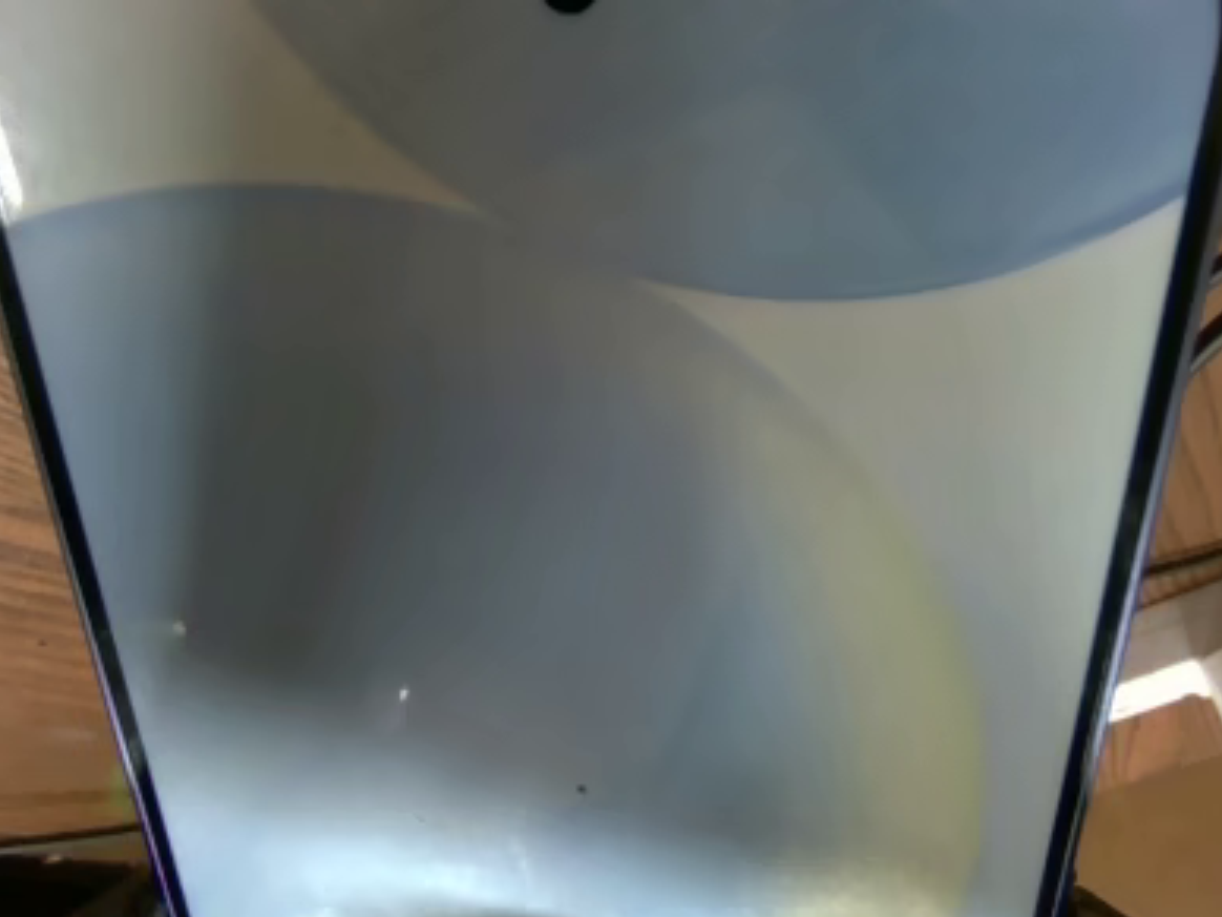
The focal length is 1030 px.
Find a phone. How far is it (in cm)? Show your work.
Pixel: (603, 335)
Endpoints: (70, 567), (1138, 567)
Size in the image = 1138 - 70 = 1068 px
True size ≈ 7.6 cm
Distance = focal length × true size / size in the image = 1030 × 7.6 / 1068 = 7.3 cm
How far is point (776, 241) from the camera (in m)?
0.064
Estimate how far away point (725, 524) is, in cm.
7.2
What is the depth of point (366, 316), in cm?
6.7
